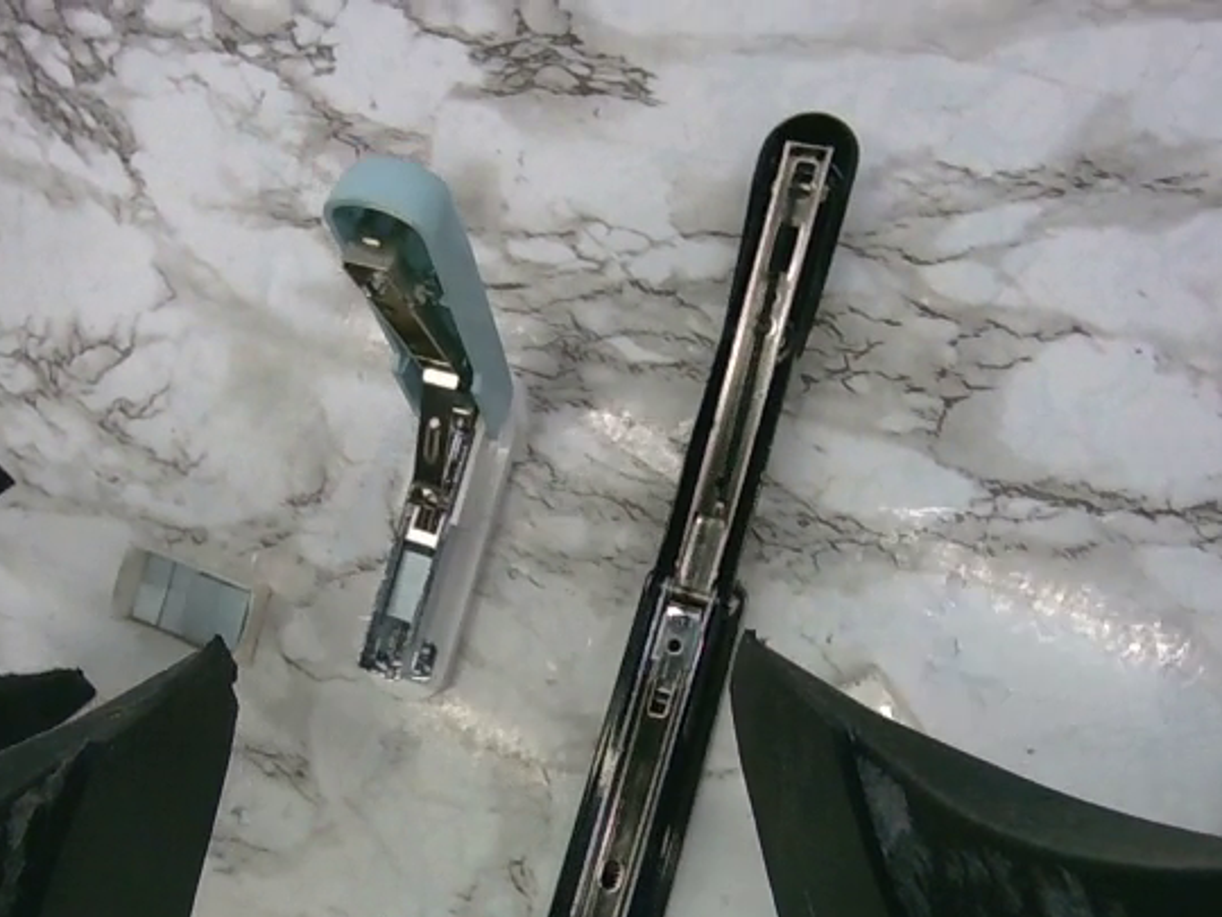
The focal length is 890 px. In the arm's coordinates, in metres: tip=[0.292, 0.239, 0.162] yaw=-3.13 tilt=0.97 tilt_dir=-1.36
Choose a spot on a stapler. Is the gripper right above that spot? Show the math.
Stapler: pixel (399, 232)
Going straight down, the gripper lands at: (625, 639)
Offset right in the image ~ -0.032 m
Offset up in the image ~ 0.095 m
Image right, in the arm's axes = (cos(yaw), sin(yaw)) = (cos(-3.13), sin(-3.13)) = (-1.000, -0.012)
Image up, in the arm's axes = (-sin(yaw), cos(yaw)) = (0.012, -1.000)
Move = offset right * image right + offset up * image up = -0.032 * (-1.000, -0.012) + 0.095 * (0.012, -1.000) = (0.033, -0.095) m
Target = tip + move = (0.292, 0.239) + (0.033, -0.095) = (0.325, 0.144) m
Length of the move = sqrt(0.033**2 + (-0.095)**2) = 0.101 m
Lined up (within 0.02 m)? 0.101 >= 0.02, so no
